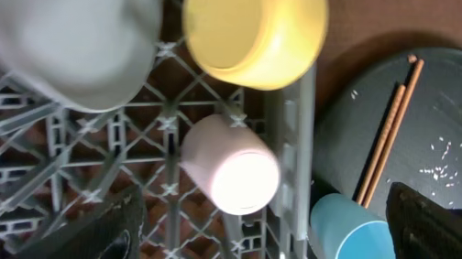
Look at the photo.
(1) Which way should you move, and how far in each direction, so you point directly at the yellow bowl located at (256, 12)? Round it. Write numbers in words.
Solution: left: one centimetre, up: three centimetres
(2) Along the direction of approach, how far does the yellow bowl located at (256, 12) lie ahead of the tips? Round it. Write numbers in words.
Solution: thirteen centimetres
(3) How far am I from the wooden chopstick located at (419, 65), measured at the fingertips? Round it. Write numbers in words.
Solution: thirty-four centimetres
